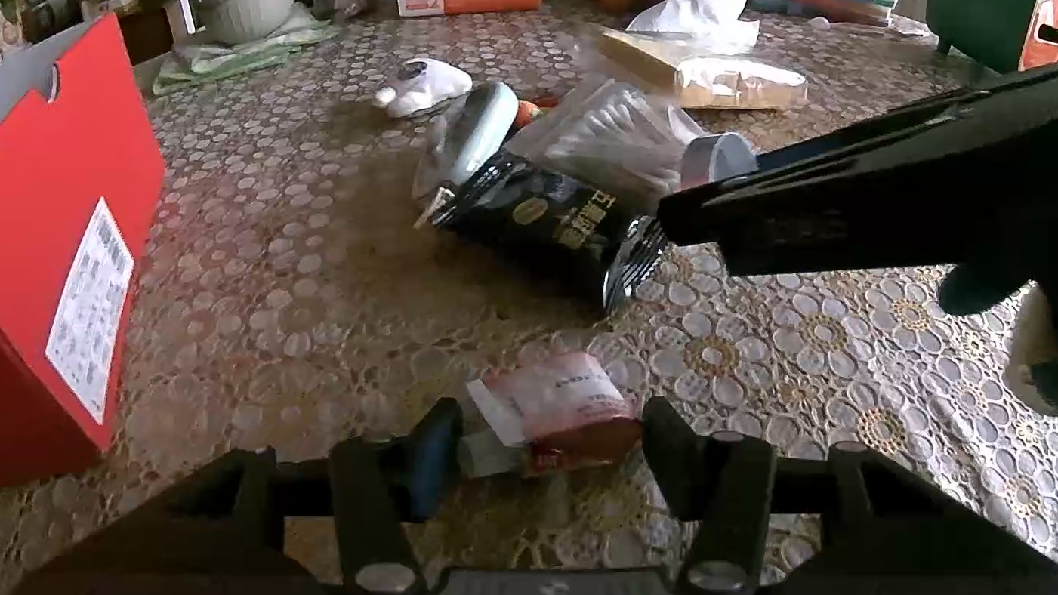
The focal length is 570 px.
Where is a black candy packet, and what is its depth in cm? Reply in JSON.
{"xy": [567, 231], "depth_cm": 20.3}
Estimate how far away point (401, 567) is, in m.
0.06
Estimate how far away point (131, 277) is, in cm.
21.0
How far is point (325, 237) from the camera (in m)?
0.24
